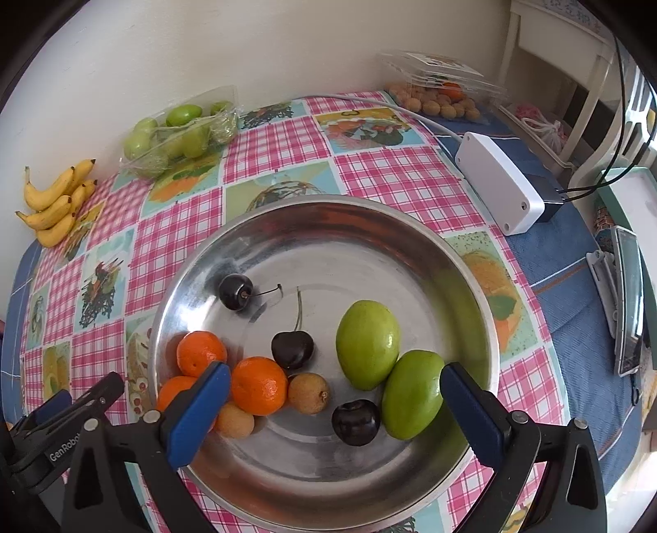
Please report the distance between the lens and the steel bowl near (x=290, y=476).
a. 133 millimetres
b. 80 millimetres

a. 133 millimetres

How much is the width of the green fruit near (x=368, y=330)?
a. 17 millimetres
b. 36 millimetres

b. 36 millimetres

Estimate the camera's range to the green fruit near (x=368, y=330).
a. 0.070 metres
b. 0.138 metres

b. 0.138 metres

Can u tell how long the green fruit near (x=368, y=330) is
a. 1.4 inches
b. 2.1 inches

b. 2.1 inches

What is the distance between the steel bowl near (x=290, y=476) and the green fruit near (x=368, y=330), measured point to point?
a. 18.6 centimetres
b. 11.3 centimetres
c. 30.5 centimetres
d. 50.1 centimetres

b. 11.3 centimetres

